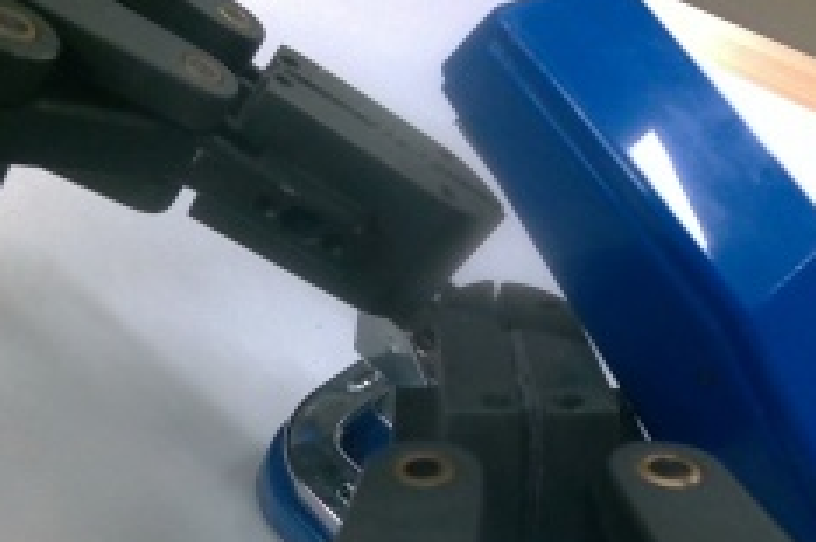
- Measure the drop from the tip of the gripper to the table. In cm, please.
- 4.3 centimetres
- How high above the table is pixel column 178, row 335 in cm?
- 0.0 centimetres
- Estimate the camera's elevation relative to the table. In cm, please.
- 12.5 centimetres
